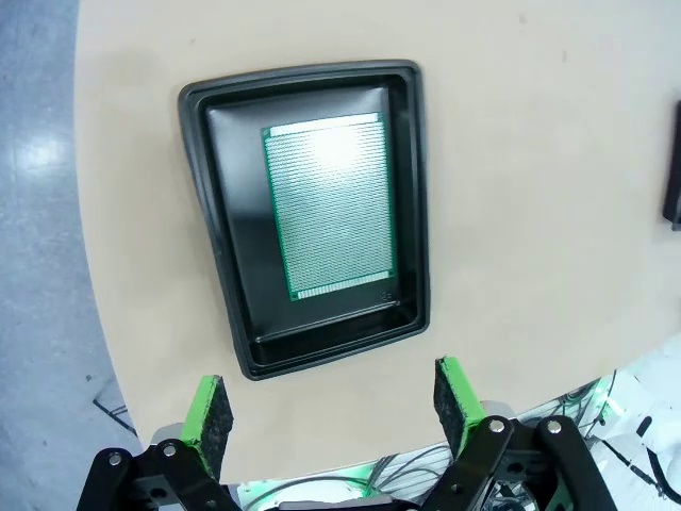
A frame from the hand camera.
Which is wider when you consider the real objects, the shallow black plastic tray at 282,334 or the thin green circuit board at 327,164? Return JSON. -> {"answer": "shallow black plastic tray"}
From the shallow black plastic tray at 282,334, in which camera directions and by how much does the thin green circuit board at 327,164 lie? Left/right, up/down, forward/back please. In cm, please. Count left and down and forward as positive. Return JSON. -> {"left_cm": -3.3, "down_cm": -11.4, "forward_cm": -3.3}
